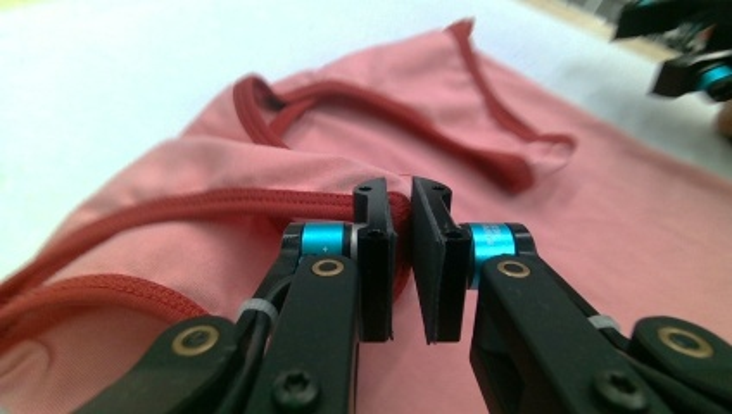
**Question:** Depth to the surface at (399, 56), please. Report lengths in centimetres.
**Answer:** 25.0 cm.

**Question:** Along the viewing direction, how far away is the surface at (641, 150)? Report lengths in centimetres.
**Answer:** 25.5 cm.

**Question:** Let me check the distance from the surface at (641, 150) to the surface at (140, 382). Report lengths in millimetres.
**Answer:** 306 mm.

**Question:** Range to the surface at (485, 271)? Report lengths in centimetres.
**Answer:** 7.4 cm.

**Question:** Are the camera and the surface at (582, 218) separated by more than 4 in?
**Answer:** Yes.

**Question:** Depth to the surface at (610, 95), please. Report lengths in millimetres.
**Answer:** 309 mm.

